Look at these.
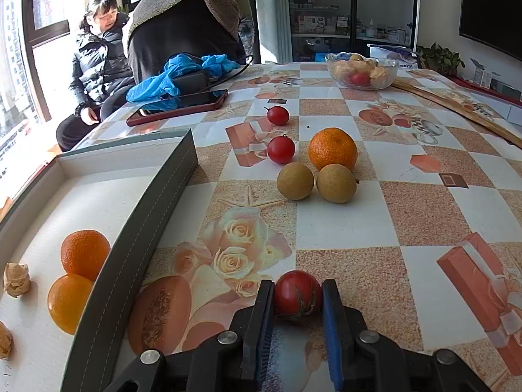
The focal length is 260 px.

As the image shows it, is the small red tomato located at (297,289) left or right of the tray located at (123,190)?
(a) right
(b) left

a

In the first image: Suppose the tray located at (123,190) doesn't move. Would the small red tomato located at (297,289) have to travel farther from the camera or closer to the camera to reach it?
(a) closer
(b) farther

b

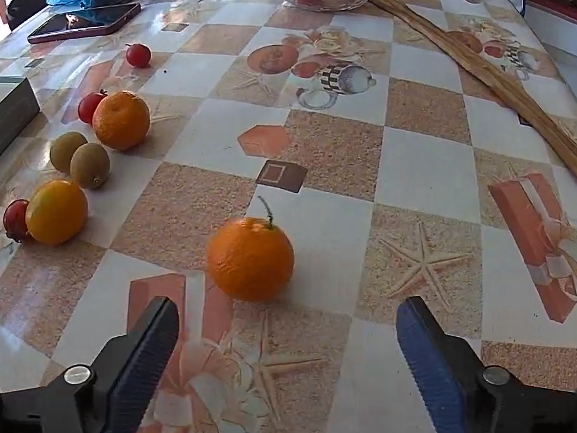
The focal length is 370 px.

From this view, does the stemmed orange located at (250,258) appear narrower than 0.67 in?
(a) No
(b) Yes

a

